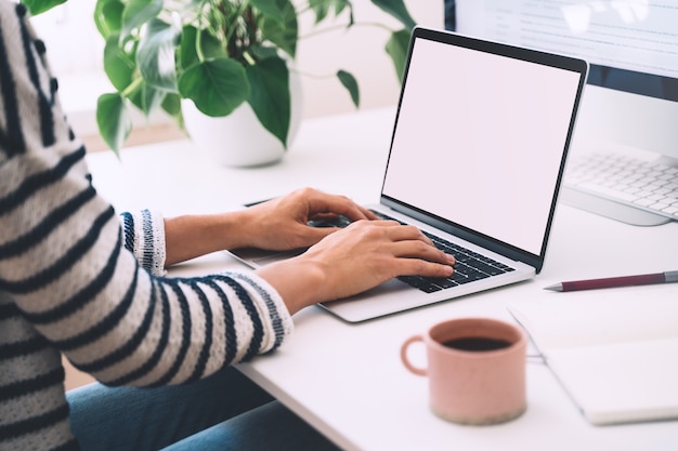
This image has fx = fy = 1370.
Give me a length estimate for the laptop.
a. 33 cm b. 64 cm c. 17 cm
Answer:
a
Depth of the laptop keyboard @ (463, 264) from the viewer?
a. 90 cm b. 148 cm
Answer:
b
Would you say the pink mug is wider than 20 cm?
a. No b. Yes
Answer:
a
